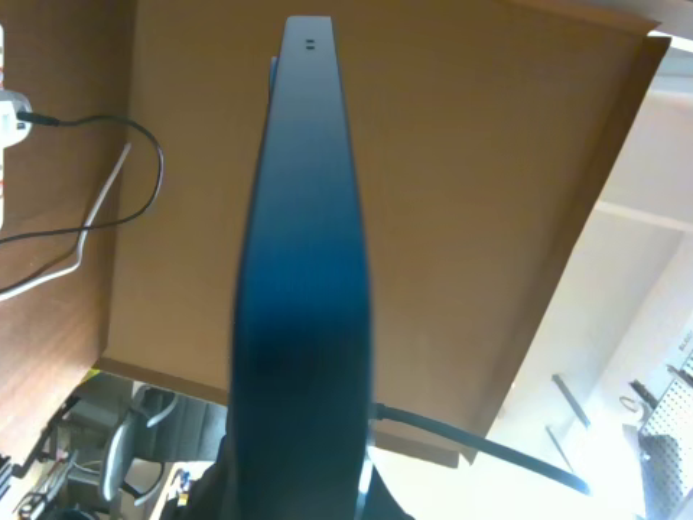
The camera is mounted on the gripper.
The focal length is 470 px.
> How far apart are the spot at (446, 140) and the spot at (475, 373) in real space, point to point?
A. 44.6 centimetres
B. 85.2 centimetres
A
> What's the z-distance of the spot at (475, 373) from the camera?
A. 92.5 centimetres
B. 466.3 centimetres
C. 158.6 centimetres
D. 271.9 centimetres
A
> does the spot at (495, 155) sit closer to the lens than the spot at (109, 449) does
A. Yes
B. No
A
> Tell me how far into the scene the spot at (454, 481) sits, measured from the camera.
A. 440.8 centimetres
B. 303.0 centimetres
B
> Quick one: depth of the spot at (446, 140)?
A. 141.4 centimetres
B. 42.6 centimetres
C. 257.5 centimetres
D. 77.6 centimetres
D
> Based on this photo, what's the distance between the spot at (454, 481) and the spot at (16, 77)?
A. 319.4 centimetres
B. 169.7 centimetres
A
